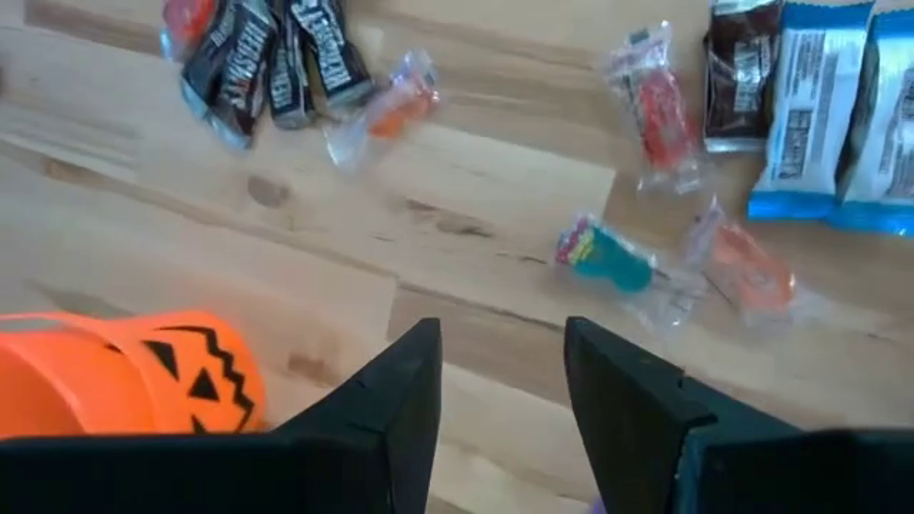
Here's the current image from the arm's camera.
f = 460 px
What's the remaining forward stroke to the dark brown candy near <740, 42>? Reply in plain English.
5.1 inches more.
How far sideways must you move the gripper to be aligned with the dark brown candy near <740, 42>? Reply in plain English.
4.4 inches to the right.
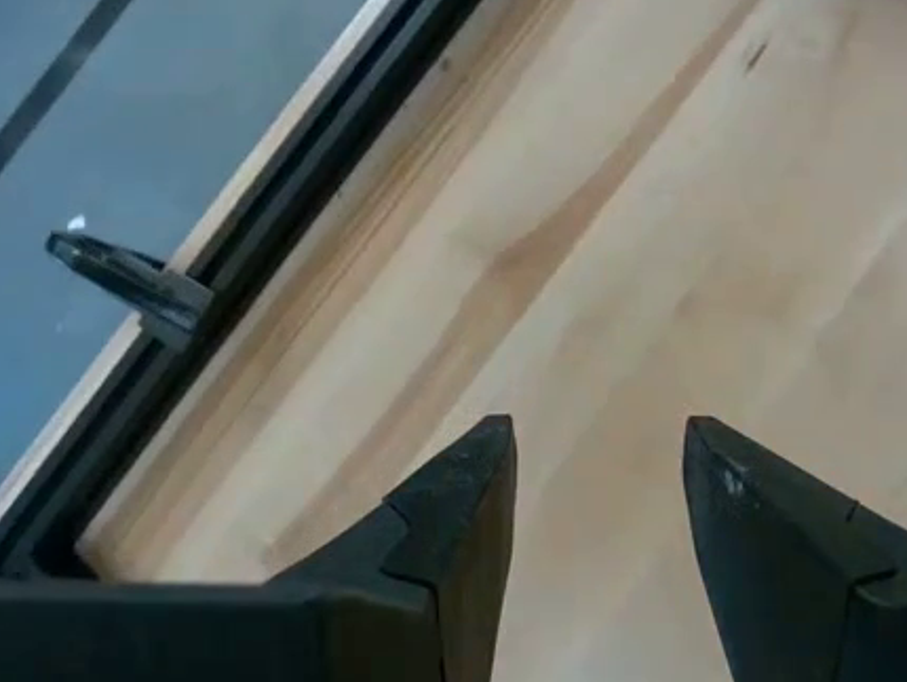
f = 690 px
What's the remaining forward stroke to the black frame rail? Reply in plain English.
4.6 inches more.
How far sideways must you move the gripper to be aligned with the black frame rail? Reply in plain English.
8.2 inches to the left.
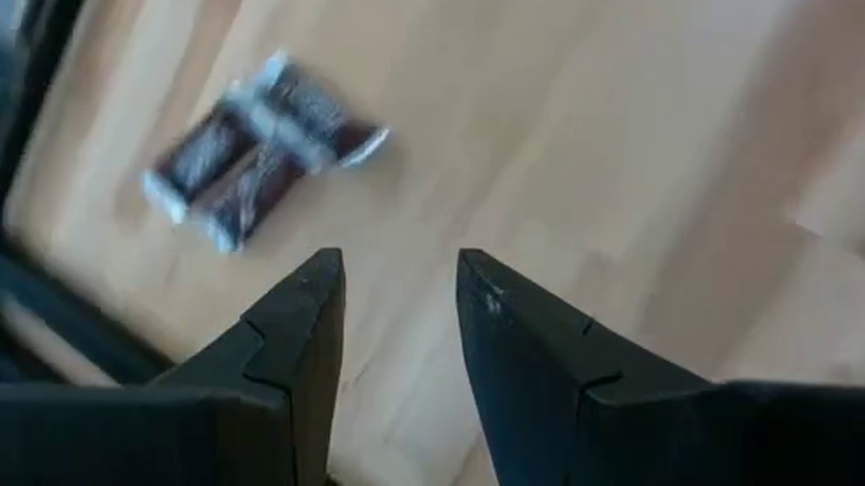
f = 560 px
What's the remaining forward stroke to the dark brown candy near <183, 176>? Reply in plain English.
7.4 inches more.
How far sideways must you move the gripper to be aligned with the dark brown candy near <183, 176>? Reply in plain English.
4.0 inches to the left.
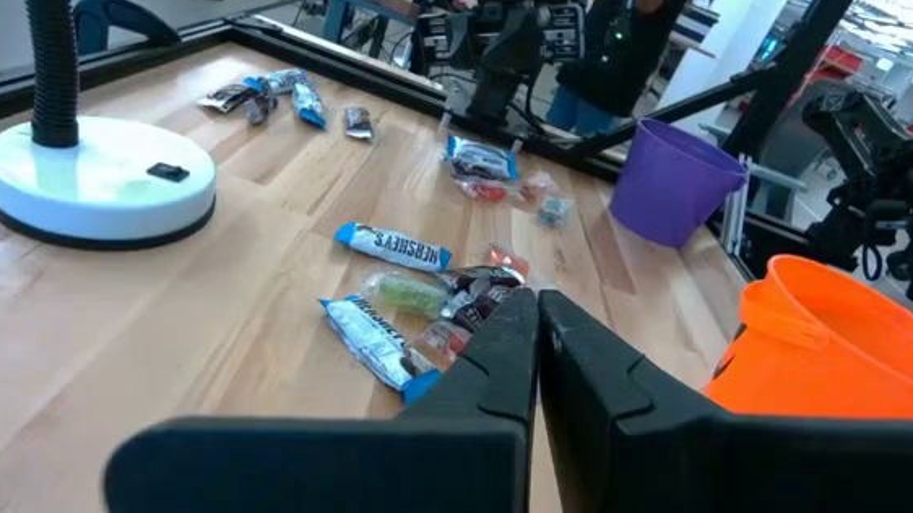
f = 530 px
What's the remaining forward stroke to the blue-white wrapper near <371, 340>? Reply in plain English.
7.2 inches more.
How far sideways must you move the gripper to be aligned with the blue-white wrapper near <371, 340>? Reply in plain English.
3.4 inches to the left.
